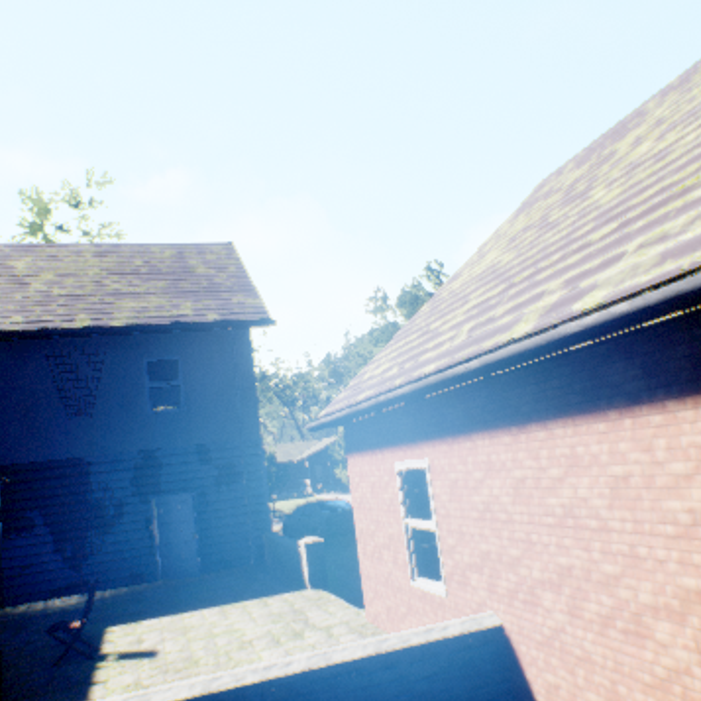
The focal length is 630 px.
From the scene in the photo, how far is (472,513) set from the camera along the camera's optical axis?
6459 millimetres

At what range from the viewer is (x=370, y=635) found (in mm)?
8928

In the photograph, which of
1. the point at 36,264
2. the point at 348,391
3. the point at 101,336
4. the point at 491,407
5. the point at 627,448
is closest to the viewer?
the point at 627,448

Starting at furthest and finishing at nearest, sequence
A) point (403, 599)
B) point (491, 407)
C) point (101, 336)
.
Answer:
point (101, 336) > point (403, 599) > point (491, 407)

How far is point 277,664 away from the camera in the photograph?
17.7 feet

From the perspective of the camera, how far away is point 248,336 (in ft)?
61.4

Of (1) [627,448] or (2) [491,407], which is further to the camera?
(2) [491,407]

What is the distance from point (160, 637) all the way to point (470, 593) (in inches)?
247

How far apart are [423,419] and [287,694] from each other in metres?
3.33

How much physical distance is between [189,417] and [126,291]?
186 inches

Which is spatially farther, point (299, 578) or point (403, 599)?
point (299, 578)

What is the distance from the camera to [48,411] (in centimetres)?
1662

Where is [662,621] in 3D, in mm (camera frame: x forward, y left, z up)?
(4122, -2082, -1813)

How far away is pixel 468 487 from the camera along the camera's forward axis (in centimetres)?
651

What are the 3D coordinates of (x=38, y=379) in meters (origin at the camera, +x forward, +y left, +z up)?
(16.71, 8.28, -0.81)

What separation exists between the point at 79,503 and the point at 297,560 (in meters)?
6.45

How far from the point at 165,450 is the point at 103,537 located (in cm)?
271

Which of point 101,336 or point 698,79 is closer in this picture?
point 698,79

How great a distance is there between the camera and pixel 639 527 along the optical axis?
428 centimetres

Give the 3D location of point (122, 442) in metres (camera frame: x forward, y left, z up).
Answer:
(17.02, 6.18, -2.54)

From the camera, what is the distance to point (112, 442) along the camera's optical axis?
1695cm

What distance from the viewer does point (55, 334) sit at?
16.7 meters

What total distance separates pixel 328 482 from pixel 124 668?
6747cm
